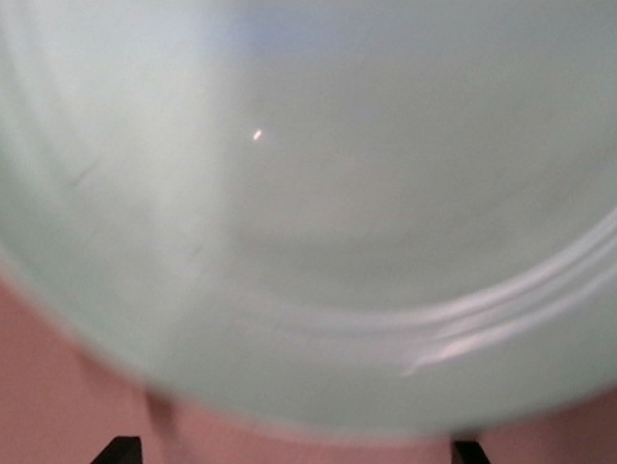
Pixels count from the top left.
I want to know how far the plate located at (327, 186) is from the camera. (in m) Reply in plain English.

The z-distance from the camera to the plate located at (327, 186) is 0.131 m.

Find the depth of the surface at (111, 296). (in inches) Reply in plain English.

The surface at (111, 296) lies at roughly 5.2 in from the camera.

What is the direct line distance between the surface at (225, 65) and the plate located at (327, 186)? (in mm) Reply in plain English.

The distance of the surface at (225, 65) from the plate located at (327, 186) is about 37 mm.

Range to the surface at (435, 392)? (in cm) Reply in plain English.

The surface at (435, 392) has a depth from the camera of 12.4 cm.

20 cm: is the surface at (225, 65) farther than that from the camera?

no

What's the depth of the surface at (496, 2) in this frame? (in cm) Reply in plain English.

The distance between the lens and the surface at (496, 2) is 11.6 cm.

